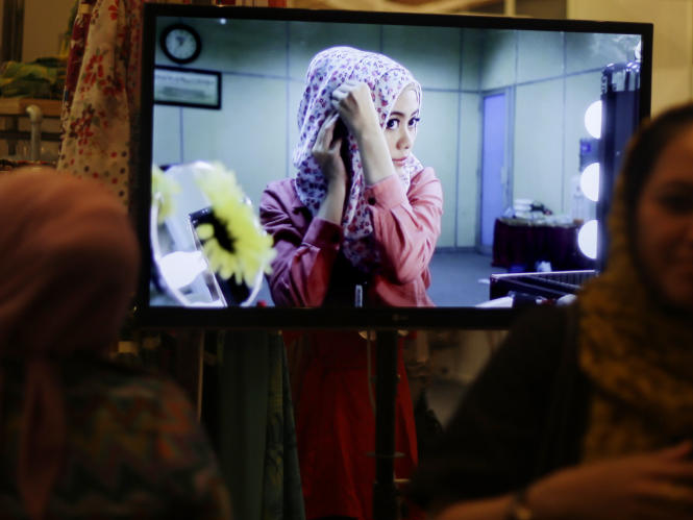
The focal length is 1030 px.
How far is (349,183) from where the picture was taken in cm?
260

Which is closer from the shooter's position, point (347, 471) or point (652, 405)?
point (652, 405)

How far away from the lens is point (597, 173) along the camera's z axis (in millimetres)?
2762

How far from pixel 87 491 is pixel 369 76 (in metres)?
1.63

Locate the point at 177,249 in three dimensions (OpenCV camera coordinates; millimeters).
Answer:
(-425, -26, 2593)

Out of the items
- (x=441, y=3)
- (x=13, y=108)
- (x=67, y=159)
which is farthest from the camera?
(x=441, y=3)

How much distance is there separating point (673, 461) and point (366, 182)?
5.09 ft

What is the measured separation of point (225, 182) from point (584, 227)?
0.98m

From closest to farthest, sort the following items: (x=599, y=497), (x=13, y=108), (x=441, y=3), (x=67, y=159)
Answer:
(x=599, y=497)
(x=67, y=159)
(x=13, y=108)
(x=441, y=3)

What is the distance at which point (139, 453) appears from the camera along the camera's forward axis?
3.98 ft

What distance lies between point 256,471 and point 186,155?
0.90 metres

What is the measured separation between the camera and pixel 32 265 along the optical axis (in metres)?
1.22

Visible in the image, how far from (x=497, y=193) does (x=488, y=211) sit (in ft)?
0.17

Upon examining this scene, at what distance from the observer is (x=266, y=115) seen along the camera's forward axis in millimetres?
2584

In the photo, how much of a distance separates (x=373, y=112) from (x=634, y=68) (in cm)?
73

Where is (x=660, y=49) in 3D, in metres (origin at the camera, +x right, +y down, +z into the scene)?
(1.84, -1.24, 6.02)

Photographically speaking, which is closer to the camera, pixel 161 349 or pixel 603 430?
pixel 603 430

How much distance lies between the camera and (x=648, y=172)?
1.26 m

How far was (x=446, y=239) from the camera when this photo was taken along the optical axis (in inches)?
106

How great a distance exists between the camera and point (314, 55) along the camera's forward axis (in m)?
2.61

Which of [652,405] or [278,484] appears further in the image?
[278,484]

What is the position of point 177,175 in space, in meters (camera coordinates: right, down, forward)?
(-0.42, -0.21, 2.58)

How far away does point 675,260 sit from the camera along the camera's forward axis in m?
1.21
